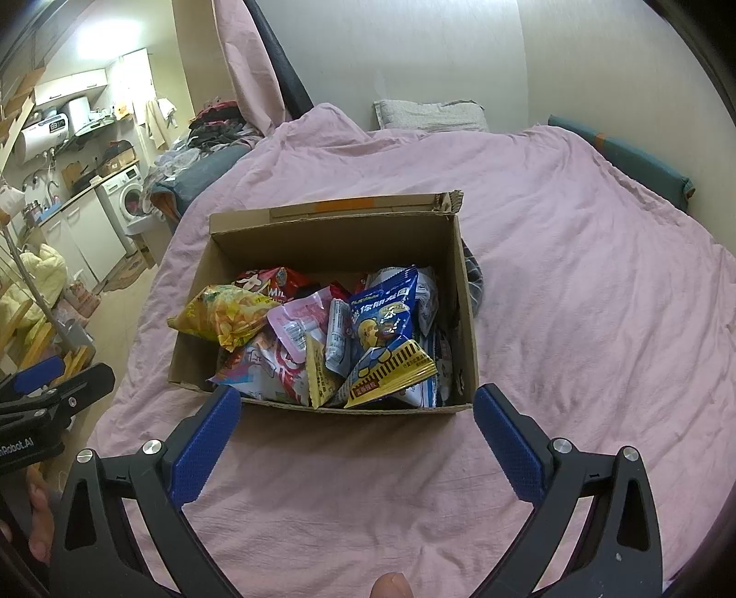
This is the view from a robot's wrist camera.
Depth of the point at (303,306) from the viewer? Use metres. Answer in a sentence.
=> The z-distance from the camera to the point at (303,306) is 0.296 m.
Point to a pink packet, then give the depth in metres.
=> (294,322), 0.280 m
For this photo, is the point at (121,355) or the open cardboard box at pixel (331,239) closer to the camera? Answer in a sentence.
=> Between the point at (121,355) and the open cardboard box at pixel (331,239), the one closer to the camera is the open cardboard box at pixel (331,239).
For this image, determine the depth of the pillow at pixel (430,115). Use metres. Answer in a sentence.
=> Measured from the camera, the pillow at pixel (430,115) is 1.248 m away.
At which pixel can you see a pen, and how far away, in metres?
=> This photo doesn't show any pen.
